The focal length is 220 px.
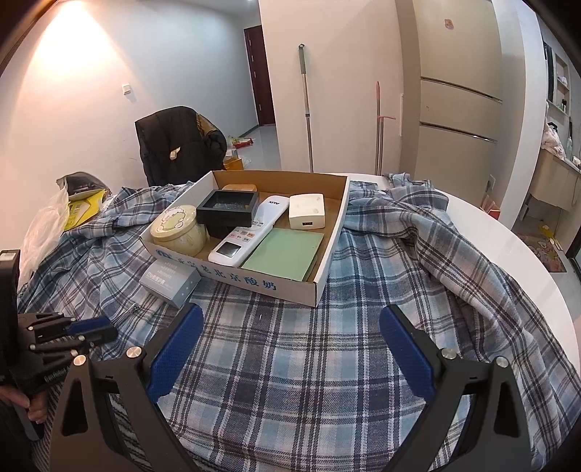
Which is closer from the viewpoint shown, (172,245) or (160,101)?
(172,245)

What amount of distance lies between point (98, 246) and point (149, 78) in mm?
2203

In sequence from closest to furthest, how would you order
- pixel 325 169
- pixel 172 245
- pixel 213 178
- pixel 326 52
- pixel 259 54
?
pixel 172 245 < pixel 213 178 < pixel 326 52 < pixel 325 169 < pixel 259 54

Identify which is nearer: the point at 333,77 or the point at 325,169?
the point at 333,77

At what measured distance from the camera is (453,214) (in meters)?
0.283

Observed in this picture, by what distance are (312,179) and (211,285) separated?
0.198 m

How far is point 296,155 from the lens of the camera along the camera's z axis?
1650 millimetres

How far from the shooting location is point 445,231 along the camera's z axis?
186 millimetres

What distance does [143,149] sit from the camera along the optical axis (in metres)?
1.201

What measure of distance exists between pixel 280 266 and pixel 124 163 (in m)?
2.029

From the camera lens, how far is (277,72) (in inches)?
49.08

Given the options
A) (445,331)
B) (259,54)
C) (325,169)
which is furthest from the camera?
(259,54)

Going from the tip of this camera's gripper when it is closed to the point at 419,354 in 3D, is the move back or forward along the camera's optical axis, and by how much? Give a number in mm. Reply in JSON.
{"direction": "back", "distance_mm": 64}

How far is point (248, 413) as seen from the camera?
0.427 feet

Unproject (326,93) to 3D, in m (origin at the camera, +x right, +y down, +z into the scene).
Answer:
(0.257, -1.025, 1.273)

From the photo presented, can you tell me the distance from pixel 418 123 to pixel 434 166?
25.4 centimetres

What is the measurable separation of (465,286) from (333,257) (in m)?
0.144

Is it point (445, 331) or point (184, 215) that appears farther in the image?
point (184, 215)

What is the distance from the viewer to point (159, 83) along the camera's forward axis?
61.46 inches

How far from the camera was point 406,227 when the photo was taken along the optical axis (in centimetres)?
22.7

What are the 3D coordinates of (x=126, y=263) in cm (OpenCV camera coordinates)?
(-25.2, 3.2, 27.7)

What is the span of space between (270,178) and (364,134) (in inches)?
54.44

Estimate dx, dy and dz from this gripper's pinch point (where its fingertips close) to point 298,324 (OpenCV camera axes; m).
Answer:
(0.007, 0.036, 0.059)

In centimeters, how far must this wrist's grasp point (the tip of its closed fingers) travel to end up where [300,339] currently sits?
6.7

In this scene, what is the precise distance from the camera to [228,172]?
0.354m

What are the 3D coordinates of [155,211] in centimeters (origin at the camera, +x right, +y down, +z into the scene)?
(-25.6, -6.0, 36.7)

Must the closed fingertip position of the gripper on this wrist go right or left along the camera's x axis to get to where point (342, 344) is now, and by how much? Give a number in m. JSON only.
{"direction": "right", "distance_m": 0.043}
